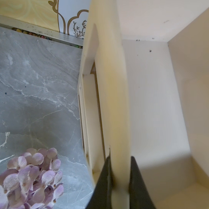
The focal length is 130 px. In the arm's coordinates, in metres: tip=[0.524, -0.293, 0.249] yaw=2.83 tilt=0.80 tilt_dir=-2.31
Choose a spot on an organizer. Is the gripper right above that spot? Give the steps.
Organizer: pixel (182, 99)
Spot straight below the gripper: (93, 147)
Offset right in the picture ≈ 0.104 m
Offset up in the picture ≈ 0.057 m
Picture right, in the arm's axes = (cos(yaw), sin(yaw)) = (cos(2.83), sin(2.83)) = (-0.952, 0.307)
Picture up, in the arm's axes = (-sin(yaw), cos(yaw)) = (-0.307, -0.952)
Move = offset right * picture right + offset up * picture up = 0.104 * (-0.952, 0.307) + 0.057 * (-0.307, -0.952) = (-0.117, -0.022) m
Target = tip + move = (0.524, -0.293) + (-0.117, -0.022) = (0.407, -0.315) m
Distance to move = sqrt((-0.117)^2 + (-0.022)^2) = 0.119 m
Lined up (within 0.02 m)? 0.119 >= 0.02, so no
